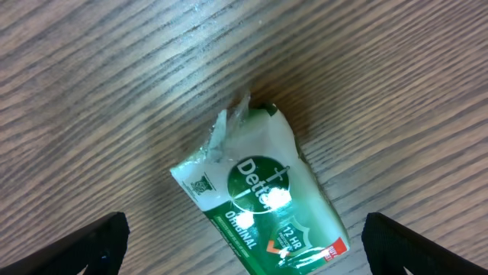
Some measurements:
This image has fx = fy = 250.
Please state the horizontal and vertical adjustment that aligns the gripper's axis with the green packet located at x=246, y=179. Report lengths in centimetres.
right: 0.2 centimetres, up: 0.9 centimetres

